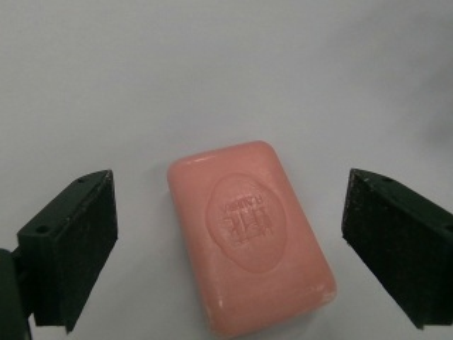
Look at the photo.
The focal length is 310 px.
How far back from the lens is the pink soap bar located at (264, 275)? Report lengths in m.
Roughly 0.118 m from the viewpoint.
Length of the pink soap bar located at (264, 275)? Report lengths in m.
Around 0.074 m, longest side.
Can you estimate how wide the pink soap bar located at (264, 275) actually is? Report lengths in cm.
Approximately 5.0 cm.
